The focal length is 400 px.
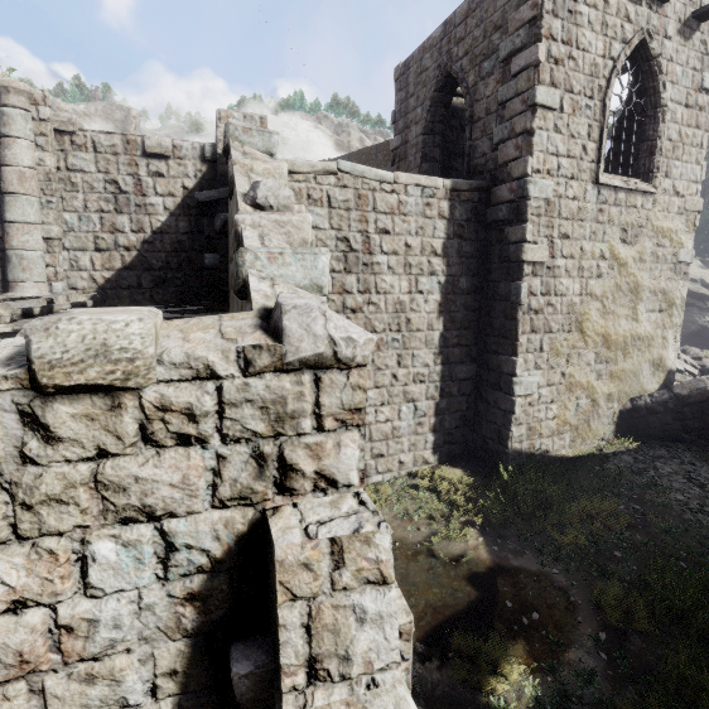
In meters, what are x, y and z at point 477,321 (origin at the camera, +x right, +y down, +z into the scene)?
(3.00, -0.82, 9.79)

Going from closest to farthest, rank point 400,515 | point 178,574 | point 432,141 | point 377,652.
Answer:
point 377,652 < point 178,574 < point 400,515 < point 432,141

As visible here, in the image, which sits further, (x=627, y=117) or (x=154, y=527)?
(x=627, y=117)

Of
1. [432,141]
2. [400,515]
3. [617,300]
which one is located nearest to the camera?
[400,515]

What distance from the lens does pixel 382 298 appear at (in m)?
8.69

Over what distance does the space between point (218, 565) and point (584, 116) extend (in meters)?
10.4

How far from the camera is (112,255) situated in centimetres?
1054

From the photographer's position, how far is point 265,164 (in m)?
5.94

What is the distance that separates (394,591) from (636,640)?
543cm

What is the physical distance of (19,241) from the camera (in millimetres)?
9399

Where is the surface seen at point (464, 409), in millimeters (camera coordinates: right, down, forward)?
(2766, 1370, 10059)

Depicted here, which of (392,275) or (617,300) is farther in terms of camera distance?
(617,300)

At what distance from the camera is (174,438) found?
2691 mm

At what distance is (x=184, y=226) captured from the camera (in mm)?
10905

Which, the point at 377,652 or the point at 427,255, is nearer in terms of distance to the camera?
the point at 377,652

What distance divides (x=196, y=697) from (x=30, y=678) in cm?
109

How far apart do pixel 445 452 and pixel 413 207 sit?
5855 millimetres

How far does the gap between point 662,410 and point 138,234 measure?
1421 cm

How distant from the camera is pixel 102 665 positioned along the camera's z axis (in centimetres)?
280

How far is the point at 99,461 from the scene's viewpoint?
2580mm

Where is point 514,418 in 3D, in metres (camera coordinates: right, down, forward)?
(3.59, 1.43, 9.01)

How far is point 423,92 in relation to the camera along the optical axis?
37.5 ft

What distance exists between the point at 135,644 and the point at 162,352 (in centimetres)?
206
